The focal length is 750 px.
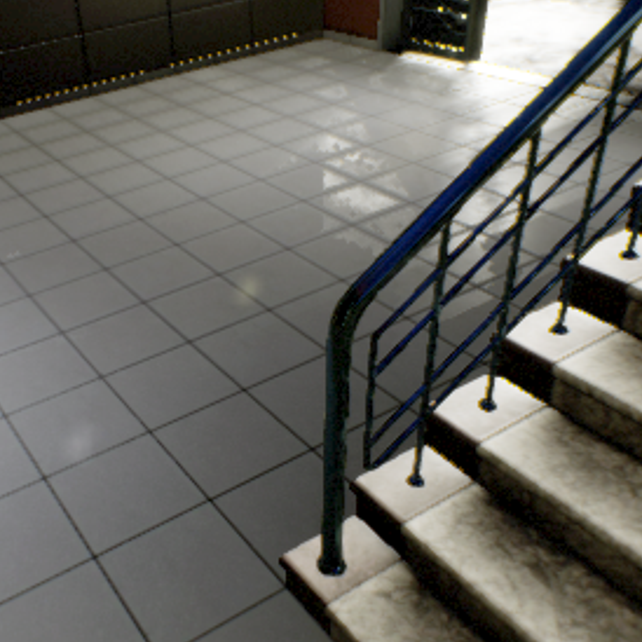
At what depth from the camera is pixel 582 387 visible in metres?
2.42

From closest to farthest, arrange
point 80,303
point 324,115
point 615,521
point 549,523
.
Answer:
point 615,521
point 549,523
point 80,303
point 324,115

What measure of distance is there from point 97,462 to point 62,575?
1.92 feet

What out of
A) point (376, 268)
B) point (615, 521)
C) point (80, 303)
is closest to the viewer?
point (376, 268)

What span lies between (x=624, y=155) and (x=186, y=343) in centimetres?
364

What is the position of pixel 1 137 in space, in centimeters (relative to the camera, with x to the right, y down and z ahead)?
(-295, -169, 654)

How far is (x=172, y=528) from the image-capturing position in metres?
2.74

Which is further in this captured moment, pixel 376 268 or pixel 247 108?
pixel 247 108

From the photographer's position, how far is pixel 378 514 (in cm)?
250

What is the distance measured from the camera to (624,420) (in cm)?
239

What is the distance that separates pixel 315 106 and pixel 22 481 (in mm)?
4960

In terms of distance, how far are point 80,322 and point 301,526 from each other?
1.84m

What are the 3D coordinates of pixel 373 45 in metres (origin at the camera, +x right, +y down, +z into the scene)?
(0.48, -2.96, 8.52)

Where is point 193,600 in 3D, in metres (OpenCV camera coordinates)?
(-0.44, 0.96, 2.48)

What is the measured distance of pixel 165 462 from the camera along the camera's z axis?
3039 mm

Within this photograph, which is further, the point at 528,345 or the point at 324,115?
the point at 324,115

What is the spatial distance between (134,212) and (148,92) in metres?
2.92

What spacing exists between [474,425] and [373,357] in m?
0.60

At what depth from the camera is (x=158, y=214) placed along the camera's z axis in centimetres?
509

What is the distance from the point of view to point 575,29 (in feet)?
29.0

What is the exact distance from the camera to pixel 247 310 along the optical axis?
4.05m

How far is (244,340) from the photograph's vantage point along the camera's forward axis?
12.5 ft

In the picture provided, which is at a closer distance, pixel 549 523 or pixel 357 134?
pixel 549 523
